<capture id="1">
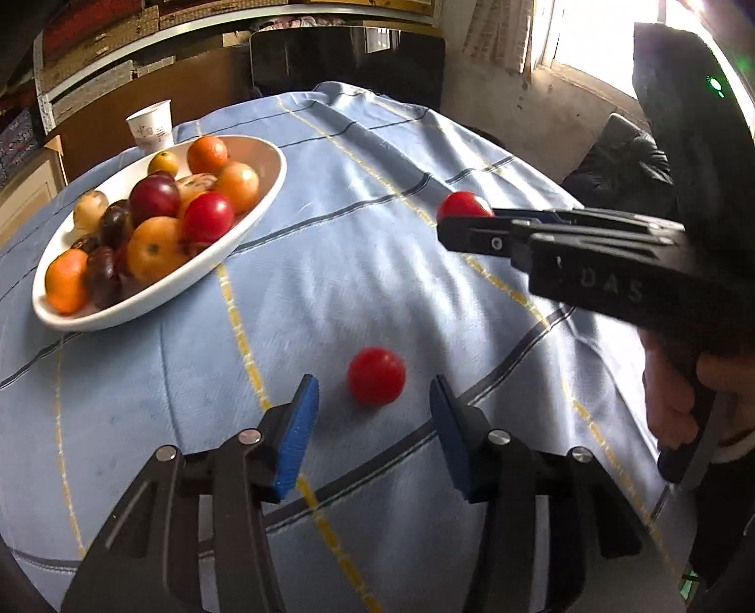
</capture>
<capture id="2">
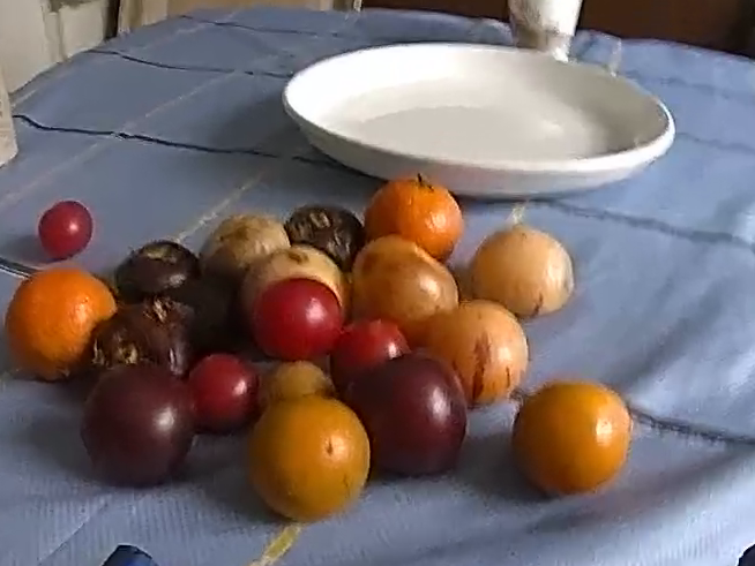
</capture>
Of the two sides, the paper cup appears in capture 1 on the left.
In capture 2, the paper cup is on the right.
